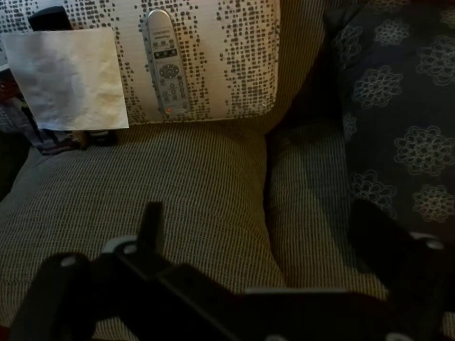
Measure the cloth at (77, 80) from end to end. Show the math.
Physical size: about 16.3 cm
Edge pixels: (17, 83), (120, 78)
Size in the image = sqrt((120 - 17)^2 + (83 - 78)^2) = 103 px
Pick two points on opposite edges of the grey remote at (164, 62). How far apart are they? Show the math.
Physical size: about 4.5 cm
Edge pixels: (153, 65), (181, 58)
Size in the image = sqrt((181 - 153)^2 + (65 - 58)^2) = 29 px
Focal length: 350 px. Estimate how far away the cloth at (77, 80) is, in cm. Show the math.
Depth = focal length * physical size / size in the image = 350 * 16.3 / 103 = 55.4 cm
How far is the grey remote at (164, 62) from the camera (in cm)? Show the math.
Depth = focal length * physical size / size in the image = 350 * 4.5 / 29 = 54.3 cm
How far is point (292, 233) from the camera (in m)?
0.62
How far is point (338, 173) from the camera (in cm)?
64.9
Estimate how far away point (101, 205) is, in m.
0.56
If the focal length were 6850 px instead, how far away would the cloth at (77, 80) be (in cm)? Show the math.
Depth = focal length * physical size / size in the image = 6850 * 16.3 / 103 = 1084.0 cm
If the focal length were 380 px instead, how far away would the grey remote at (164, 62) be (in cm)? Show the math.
Depth = focal length * physical size / size in the image = 380 * 4.5 / 29 = 59.0 cm
